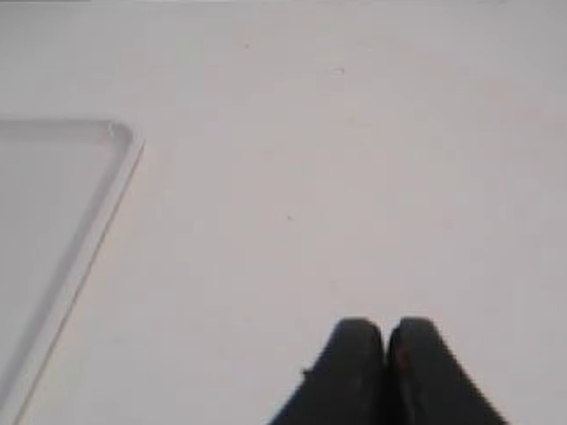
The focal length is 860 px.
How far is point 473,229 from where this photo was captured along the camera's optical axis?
435 millimetres

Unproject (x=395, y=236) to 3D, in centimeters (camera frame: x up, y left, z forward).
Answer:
(-1.2, -5.7, 43.3)

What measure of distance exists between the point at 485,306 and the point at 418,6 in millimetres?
357

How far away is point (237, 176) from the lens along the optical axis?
1.598ft

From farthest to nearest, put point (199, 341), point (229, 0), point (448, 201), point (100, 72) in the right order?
point (229, 0), point (100, 72), point (448, 201), point (199, 341)

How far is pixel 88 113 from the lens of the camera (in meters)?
0.557

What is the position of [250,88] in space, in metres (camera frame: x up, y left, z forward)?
(0.082, 0.022, 0.576)

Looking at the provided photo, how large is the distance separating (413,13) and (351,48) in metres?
0.079

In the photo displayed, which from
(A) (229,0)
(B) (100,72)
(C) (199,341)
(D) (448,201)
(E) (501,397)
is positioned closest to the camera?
(E) (501,397)

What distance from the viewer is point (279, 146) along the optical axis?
51.1 cm

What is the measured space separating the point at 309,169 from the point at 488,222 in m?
0.108

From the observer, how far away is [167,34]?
654mm

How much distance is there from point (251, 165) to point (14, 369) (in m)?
0.177

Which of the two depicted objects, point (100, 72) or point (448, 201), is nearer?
point (448, 201)

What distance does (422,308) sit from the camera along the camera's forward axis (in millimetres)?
389

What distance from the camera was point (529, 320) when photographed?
37.8 cm

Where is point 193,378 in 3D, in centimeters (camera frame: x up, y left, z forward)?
(-6.8, 3.6, 36.4)

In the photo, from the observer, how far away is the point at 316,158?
49.8 centimetres

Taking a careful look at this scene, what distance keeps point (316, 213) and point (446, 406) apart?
0.365 m

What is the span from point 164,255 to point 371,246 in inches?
4.00

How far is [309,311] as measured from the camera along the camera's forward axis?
1.286 ft

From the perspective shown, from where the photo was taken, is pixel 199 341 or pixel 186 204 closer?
pixel 199 341

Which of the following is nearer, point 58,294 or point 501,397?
point 501,397
